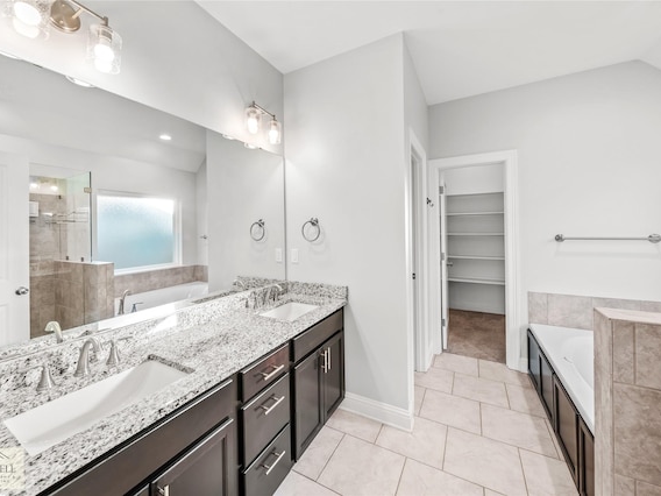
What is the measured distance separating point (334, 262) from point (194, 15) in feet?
6.05

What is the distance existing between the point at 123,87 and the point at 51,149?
0.46 metres

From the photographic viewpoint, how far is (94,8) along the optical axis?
124cm

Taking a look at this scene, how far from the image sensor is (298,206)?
2.42 metres

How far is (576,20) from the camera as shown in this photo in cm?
201

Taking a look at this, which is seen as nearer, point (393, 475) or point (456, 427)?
point (393, 475)

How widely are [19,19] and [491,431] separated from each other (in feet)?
10.7

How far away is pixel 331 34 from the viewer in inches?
80.0

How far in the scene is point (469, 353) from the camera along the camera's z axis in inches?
129

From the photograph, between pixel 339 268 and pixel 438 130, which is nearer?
pixel 339 268

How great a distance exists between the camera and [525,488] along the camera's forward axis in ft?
5.22

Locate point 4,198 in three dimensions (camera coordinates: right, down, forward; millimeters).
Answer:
(-1198, -181, 1016)

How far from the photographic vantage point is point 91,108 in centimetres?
127

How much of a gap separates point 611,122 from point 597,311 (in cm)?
249

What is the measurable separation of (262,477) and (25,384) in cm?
106

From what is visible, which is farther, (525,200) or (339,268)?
(525,200)

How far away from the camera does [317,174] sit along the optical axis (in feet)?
7.68

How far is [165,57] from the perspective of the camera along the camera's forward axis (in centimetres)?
156

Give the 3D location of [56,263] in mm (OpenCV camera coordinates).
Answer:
(-1139, 65, 1157)

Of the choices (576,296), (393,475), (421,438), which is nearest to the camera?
(393,475)

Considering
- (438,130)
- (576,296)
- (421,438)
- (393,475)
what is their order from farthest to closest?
(438,130) → (576,296) → (421,438) → (393,475)

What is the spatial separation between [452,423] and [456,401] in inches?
12.1

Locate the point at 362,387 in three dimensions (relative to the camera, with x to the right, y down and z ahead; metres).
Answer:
(0.24, 1.07, 2.21)
